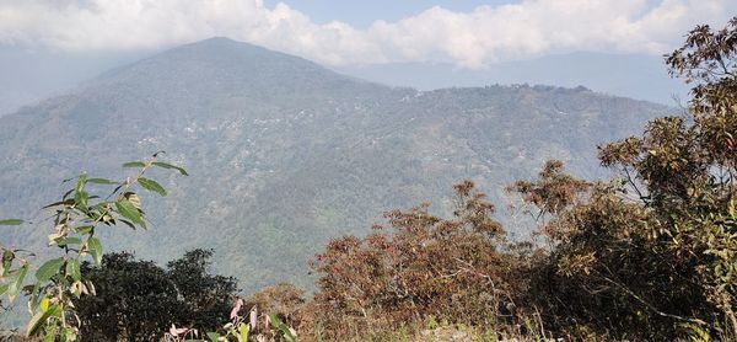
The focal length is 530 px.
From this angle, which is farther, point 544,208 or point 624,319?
point 544,208

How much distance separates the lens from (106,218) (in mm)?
1413

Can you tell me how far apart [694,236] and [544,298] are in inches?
159

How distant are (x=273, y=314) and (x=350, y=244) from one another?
42.1ft

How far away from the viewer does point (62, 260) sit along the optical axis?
1.30 m

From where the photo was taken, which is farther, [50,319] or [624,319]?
[624,319]

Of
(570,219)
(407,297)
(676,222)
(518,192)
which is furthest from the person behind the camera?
(518,192)

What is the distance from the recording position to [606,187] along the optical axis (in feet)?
20.4

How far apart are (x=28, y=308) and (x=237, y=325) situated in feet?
1.86

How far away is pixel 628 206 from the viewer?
18.6ft

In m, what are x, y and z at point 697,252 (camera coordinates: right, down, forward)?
(2.80, 0.70, 4.51)

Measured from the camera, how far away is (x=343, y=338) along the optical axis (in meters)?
6.94

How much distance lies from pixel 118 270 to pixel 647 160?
8.56 meters

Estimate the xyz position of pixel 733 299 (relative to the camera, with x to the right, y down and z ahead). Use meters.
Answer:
(3.04, 1.07, 4.41)

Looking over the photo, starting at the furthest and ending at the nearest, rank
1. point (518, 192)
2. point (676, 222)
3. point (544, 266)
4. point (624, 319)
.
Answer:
point (518, 192), point (544, 266), point (624, 319), point (676, 222)

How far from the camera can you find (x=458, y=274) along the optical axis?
33.4ft

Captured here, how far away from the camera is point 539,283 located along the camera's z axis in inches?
344

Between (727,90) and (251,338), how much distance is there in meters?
5.25

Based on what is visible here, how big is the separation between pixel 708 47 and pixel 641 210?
196 centimetres

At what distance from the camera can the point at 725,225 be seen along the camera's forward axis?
4.38m

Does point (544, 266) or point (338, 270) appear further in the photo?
point (338, 270)

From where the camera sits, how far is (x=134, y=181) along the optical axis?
140cm

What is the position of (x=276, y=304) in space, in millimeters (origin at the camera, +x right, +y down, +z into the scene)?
(-2748, 4002, 15914)
